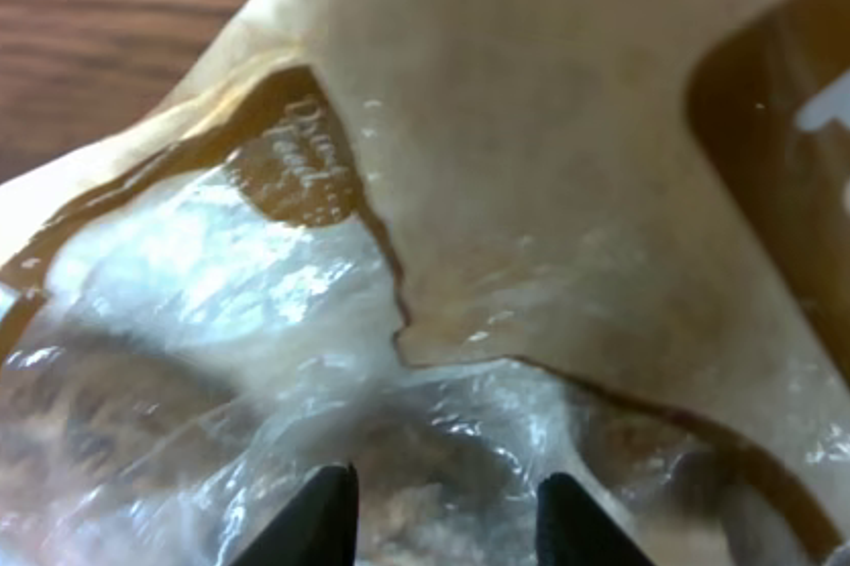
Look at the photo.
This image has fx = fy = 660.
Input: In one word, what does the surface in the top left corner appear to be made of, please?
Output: Wood
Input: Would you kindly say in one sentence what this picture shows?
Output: It shows a close-up of a tan and brown package with a shiny transparent window, with two dark gripper tips at the bottom.
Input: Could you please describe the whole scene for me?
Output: A tan and brown food-style package with a clear plastic window fills most of the view, and lumpy brownish contents show through the shiny film. A bit of brown wood-grain surface is visible in the top left corner. Two dark gripper fingertips reach in from the bottom edge.
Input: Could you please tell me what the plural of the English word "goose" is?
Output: Geese
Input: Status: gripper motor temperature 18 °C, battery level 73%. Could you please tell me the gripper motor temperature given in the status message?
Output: The gripper motor temperature is 18 °C.
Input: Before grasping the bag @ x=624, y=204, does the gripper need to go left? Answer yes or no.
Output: no
